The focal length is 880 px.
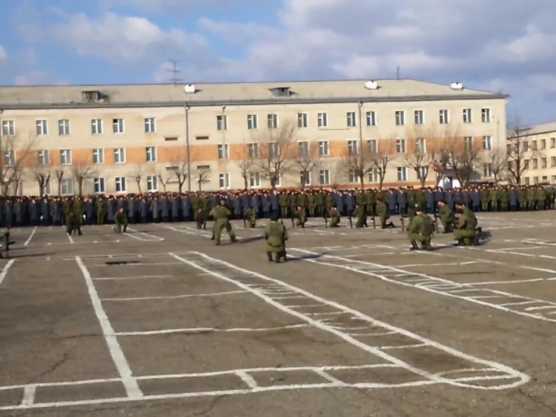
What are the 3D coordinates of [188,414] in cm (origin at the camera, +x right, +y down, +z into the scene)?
(-82, 188, 808)

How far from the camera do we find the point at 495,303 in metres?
15.2

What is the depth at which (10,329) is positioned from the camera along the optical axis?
1348 cm

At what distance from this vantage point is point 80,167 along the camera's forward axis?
71.0m

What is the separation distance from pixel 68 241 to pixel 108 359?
25.3 meters

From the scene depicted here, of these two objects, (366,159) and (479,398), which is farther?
(366,159)

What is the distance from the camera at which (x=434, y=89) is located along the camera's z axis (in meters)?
79.2

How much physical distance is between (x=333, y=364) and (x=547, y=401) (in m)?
2.68

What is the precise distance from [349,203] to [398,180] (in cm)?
2684

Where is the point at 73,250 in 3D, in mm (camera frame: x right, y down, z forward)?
(-6974, 1430, 30051)

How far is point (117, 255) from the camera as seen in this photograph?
90.8ft

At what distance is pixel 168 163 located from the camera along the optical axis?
7249 centimetres

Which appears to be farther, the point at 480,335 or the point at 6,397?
the point at 480,335

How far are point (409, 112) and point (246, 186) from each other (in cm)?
1573

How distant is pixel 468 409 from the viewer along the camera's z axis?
26.5 feet

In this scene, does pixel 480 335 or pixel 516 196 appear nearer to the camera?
pixel 480 335

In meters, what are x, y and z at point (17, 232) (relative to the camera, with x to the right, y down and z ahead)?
(-12.94, 1.19, 43.83)

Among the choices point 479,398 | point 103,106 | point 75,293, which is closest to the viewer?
point 479,398

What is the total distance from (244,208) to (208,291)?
112 ft

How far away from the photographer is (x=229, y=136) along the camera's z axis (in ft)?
243

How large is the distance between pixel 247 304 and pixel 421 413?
316 inches

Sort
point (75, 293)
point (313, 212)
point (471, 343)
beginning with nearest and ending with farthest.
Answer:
point (471, 343) < point (75, 293) < point (313, 212)

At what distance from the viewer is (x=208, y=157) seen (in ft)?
241
